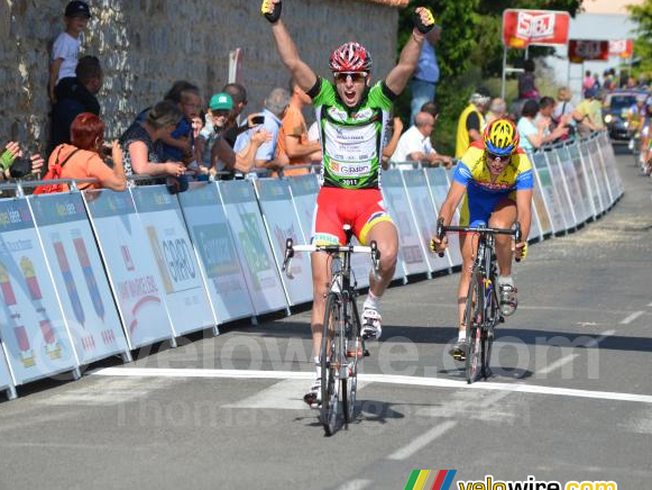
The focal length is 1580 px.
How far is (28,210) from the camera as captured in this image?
1156 centimetres

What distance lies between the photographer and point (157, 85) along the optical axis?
21141 mm

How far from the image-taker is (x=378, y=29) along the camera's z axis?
32.5 metres

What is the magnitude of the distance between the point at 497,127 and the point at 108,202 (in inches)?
127

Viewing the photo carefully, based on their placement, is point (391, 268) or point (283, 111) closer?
point (391, 268)

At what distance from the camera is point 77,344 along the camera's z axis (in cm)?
1167

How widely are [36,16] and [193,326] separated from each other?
5027mm

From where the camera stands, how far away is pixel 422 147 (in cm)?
2203

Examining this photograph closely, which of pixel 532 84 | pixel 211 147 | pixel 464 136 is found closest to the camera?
pixel 211 147

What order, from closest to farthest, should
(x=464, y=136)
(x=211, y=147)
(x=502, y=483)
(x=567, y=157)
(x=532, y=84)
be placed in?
(x=502, y=483) → (x=211, y=147) → (x=464, y=136) → (x=567, y=157) → (x=532, y=84)

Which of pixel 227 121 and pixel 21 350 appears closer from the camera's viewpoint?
pixel 21 350

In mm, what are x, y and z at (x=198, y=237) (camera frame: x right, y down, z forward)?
(-1156, -66, 14245)

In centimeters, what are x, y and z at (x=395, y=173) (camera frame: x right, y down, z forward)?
(89, -91, 2011)

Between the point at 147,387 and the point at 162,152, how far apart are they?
3882 mm

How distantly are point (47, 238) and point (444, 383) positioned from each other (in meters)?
3.12

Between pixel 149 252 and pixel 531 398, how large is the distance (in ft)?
12.9

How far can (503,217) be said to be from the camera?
12528 mm

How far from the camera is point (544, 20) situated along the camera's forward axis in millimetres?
41910

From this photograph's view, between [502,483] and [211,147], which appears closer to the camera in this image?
[502,483]

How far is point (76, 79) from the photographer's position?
51.0 ft

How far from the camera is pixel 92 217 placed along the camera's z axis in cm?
1244

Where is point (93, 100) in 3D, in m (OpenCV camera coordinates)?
(-2.29, -1.42, 15.56)

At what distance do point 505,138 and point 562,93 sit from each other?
74.4 ft
